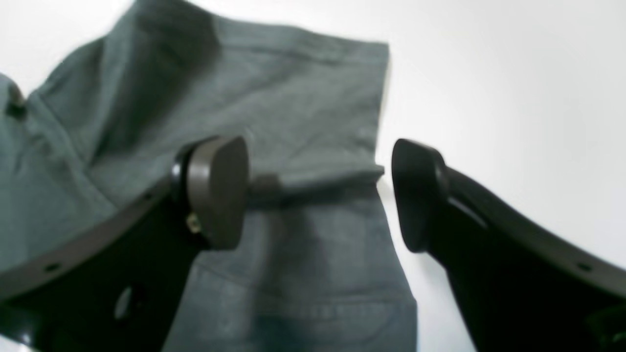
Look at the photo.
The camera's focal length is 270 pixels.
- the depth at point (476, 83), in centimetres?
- approx. 16.3 cm
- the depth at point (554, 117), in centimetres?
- approx. 16.8 cm
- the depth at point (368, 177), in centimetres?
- approx. 12.9 cm
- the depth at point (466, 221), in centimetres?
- approx. 6.8 cm
